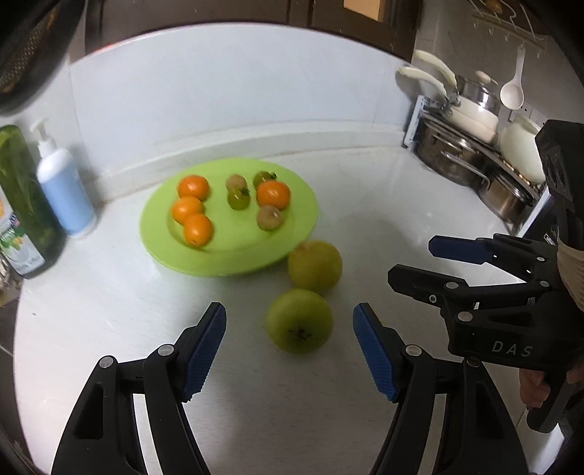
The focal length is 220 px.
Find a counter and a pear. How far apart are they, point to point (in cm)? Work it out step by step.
Counter: pixel (110, 292), depth ≈ 18.2 cm
Pear: pixel (315, 268), depth ≈ 18.2 cm
Gap in the image plane ≈ 21.8 cm
Depth gap = 18.2 − 18.2 = 0.0 cm
Straight-line distance = √(gap in the image plane² + depth gap²) = √(21.8² + 0.0²) = 21.8 cm
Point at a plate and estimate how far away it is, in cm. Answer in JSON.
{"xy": [157, 234], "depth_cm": 22.2}
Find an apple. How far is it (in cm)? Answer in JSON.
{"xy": [299, 320], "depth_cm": 14.7}
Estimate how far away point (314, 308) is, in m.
0.15
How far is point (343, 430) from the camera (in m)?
0.13
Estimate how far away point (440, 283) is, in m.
0.10
